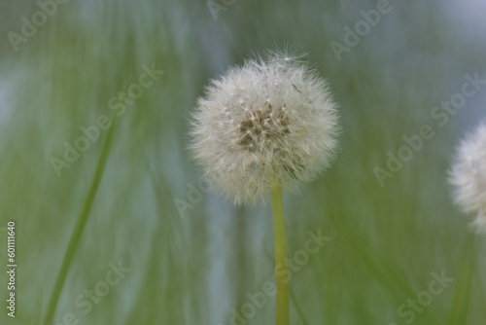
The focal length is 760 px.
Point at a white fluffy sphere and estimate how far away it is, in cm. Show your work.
Position in the image: (264, 128)
Endpoints: (204, 171), (325, 82)
Size in the image = √((325 − 204)² + (171 − 82)²) = 150 px
Actual size ≈ 4.3 cm
Depth = focal length × actual size ÷ size in the image = 760 × 4.3 ÷ 150 = 21.8 cm
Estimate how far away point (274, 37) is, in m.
0.273
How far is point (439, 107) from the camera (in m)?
0.260
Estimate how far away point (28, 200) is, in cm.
24.6
